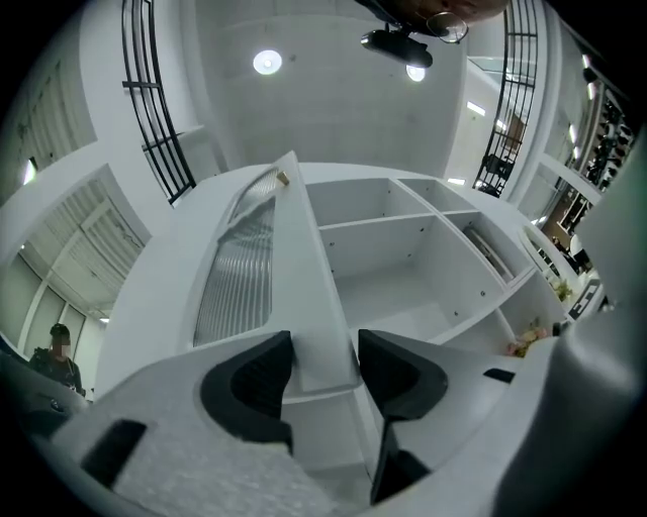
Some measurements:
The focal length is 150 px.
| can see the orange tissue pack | no |
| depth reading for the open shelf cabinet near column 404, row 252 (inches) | 21 |
